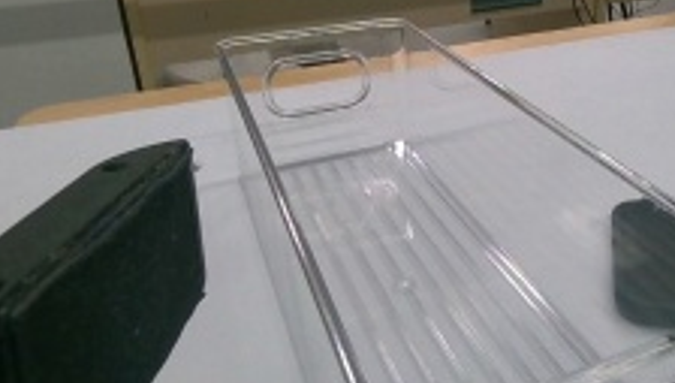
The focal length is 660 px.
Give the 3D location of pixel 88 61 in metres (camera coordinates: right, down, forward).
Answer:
(-0.509, -0.273, 1.432)

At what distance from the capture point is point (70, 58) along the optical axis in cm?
142.0

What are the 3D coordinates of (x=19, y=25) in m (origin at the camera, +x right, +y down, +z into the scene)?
(-0.618, -0.331, 1.368)

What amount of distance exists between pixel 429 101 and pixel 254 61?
88mm

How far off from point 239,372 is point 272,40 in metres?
0.16

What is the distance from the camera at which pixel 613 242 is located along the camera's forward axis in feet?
0.64

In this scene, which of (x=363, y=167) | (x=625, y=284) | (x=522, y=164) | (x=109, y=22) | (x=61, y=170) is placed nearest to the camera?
(x=625, y=284)

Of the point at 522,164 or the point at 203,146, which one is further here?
the point at 203,146

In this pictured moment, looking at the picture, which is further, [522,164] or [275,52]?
[275,52]

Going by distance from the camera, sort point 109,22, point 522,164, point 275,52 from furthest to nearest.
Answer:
point 109,22 > point 275,52 > point 522,164

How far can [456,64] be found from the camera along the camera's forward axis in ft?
0.91

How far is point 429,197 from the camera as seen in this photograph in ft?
1.05

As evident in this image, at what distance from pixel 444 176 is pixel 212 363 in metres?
0.14

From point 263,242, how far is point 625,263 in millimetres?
149

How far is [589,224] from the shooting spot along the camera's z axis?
206 mm

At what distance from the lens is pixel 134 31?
4.739ft

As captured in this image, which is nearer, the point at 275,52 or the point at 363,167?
the point at 275,52

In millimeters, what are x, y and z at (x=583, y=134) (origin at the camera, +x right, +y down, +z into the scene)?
(147, -34, 374)

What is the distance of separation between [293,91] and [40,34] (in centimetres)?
110.4

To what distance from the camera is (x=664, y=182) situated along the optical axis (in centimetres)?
31.8

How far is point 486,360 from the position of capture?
0.743 feet

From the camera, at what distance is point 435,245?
0.29 m

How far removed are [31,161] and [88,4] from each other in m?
1.09
